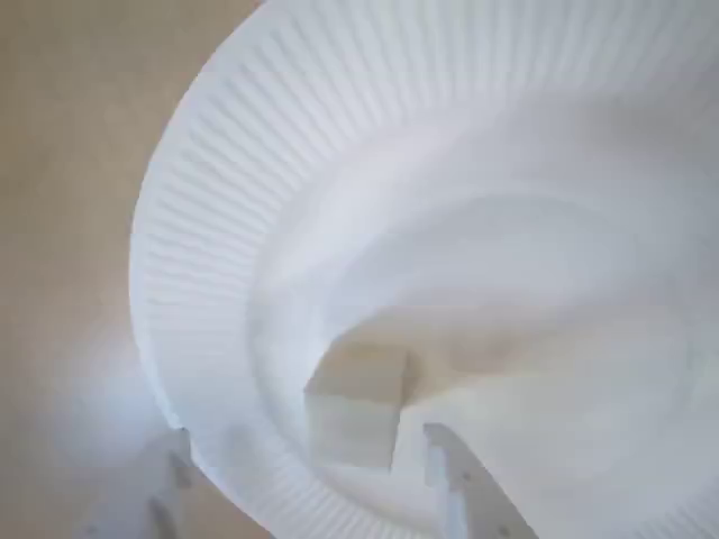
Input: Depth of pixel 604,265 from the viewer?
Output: 10.3 centimetres
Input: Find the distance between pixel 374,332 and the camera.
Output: 12.4 centimetres
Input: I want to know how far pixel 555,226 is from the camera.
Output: 10.2 centimetres
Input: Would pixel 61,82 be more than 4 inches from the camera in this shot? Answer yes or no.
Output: yes
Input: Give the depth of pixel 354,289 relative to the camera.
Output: 12.0 centimetres
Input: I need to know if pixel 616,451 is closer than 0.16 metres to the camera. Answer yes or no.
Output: yes
